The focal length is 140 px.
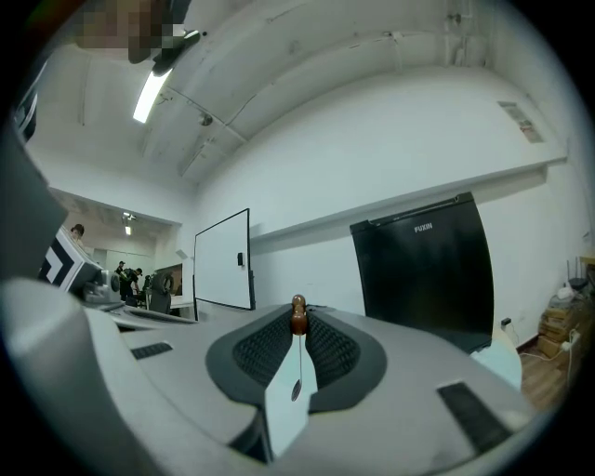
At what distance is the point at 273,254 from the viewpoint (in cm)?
136.6

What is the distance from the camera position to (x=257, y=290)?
141.0cm

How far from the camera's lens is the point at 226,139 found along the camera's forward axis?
1770mm

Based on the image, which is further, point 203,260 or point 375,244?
point 203,260

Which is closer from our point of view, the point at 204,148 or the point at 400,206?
the point at 400,206

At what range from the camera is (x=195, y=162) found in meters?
2.041

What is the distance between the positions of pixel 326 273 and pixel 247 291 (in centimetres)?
65.1

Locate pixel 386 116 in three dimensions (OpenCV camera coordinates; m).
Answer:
(0.743, -1.015, 0.861)

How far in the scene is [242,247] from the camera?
1172 millimetres

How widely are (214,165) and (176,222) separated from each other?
51.29 inches

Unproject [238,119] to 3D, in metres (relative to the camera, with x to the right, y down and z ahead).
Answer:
(-0.813, -1.572, 1.485)

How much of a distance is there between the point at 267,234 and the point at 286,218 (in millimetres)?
271

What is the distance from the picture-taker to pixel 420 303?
28.5cm

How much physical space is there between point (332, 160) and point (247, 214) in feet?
2.836

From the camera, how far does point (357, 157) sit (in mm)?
951

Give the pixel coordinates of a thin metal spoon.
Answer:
[297, 323]

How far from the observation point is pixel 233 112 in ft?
4.541

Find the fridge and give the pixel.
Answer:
(429,271)

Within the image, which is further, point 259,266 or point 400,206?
point 259,266
